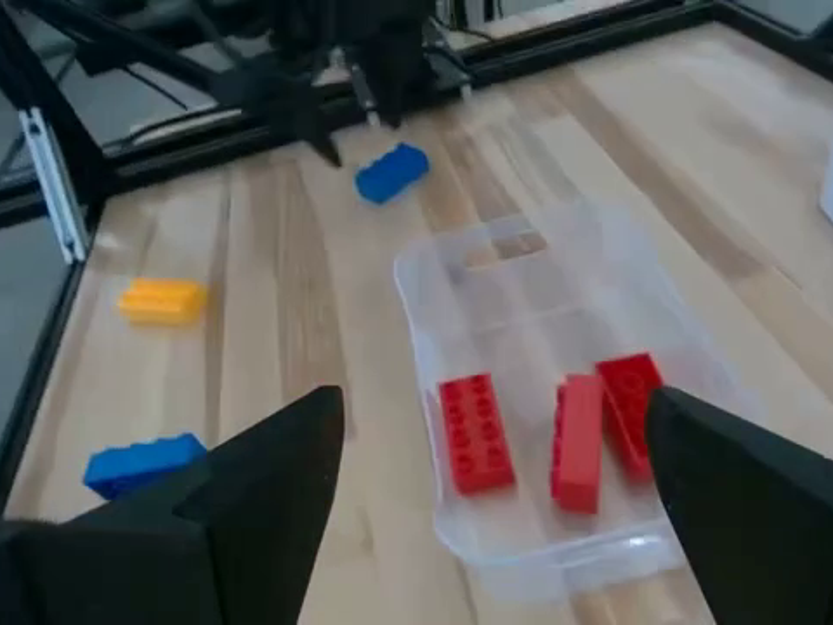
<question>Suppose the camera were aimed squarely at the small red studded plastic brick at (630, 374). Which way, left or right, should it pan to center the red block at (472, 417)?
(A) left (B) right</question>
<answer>(A)</answer>
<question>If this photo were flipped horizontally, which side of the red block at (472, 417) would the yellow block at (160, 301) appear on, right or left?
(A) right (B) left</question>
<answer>(A)</answer>
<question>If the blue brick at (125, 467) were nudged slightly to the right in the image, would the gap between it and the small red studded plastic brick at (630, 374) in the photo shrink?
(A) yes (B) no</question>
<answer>(A)</answer>
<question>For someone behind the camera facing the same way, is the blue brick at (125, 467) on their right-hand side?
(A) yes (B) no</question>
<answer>(B)</answer>
